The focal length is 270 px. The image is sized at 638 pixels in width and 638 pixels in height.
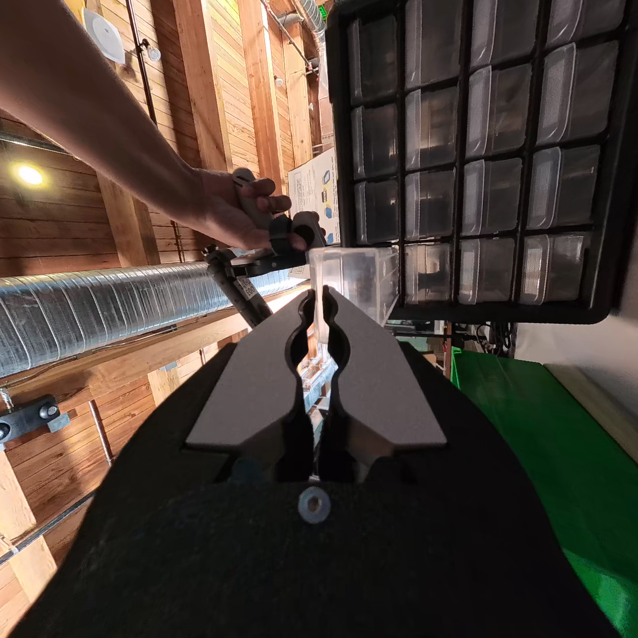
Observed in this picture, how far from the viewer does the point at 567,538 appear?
12.6 cm

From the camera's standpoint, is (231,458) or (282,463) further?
(282,463)

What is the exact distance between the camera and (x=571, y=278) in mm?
212

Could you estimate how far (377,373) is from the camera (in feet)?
0.275

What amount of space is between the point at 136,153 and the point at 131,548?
30.2 centimetres

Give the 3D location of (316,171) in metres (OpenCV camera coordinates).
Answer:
(-0.005, -0.345, 0.625)

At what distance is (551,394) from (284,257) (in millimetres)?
309

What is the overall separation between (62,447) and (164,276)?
5.273 ft

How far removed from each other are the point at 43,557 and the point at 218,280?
9.233 ft

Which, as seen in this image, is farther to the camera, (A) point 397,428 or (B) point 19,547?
(B) point 19,547

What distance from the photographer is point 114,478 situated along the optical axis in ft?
0.188

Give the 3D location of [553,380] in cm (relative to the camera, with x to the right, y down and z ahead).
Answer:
(25.5, 6.7, 29.2)

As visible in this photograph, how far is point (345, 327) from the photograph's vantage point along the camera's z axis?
0.342ft

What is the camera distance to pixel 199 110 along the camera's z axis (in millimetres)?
3108

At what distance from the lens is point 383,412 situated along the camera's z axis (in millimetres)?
72

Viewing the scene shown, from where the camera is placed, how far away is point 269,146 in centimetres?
420.8

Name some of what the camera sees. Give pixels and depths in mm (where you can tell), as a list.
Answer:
- silver duct [103, 310]: 1604 mm
- black cabinet [338, 138]: 240 mm
- clear plastic drawer [355, 276]

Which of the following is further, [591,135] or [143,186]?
[143,186]
